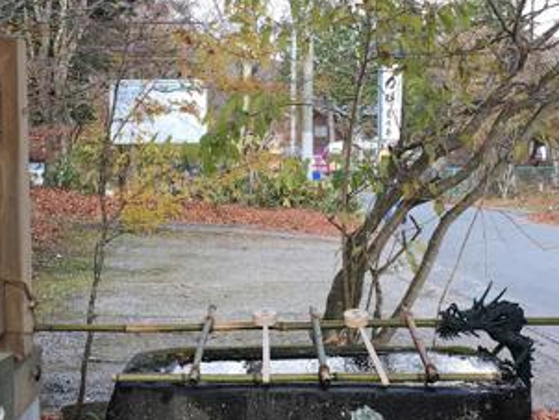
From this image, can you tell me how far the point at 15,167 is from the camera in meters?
3.58

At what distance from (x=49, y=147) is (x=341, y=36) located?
6626 millimetres

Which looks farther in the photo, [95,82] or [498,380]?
[95,82]

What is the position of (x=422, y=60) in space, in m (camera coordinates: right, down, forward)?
(0.72, -0.75, 4.67)

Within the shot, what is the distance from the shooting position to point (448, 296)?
410 inches

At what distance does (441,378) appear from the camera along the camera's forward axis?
323cm

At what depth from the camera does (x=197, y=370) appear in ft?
10.8

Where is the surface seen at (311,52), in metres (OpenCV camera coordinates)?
(0.19, -0.93, 5.52)

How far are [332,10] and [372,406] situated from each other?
218cm

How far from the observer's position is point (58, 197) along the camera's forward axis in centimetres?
1310

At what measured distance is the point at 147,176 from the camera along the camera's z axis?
5.77 metres

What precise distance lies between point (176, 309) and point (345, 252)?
16.7 ft

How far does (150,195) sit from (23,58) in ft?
7.30

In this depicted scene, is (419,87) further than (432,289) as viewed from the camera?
No

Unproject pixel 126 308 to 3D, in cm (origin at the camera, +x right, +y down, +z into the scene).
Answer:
(-162, 103, 999)

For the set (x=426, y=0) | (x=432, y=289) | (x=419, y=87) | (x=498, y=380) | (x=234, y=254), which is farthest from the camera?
(x=234, y=254)

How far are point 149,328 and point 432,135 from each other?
2065mm

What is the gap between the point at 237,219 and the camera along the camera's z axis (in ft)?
59.9

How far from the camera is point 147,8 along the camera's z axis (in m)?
10.4

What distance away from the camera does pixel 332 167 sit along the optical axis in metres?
5.71

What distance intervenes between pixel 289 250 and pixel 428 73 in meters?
10.3

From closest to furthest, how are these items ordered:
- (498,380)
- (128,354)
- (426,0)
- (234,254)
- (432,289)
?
(498,380) < (426,0) < (128,354) < (432,289) < (234,254)

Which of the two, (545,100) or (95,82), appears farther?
(95,82)
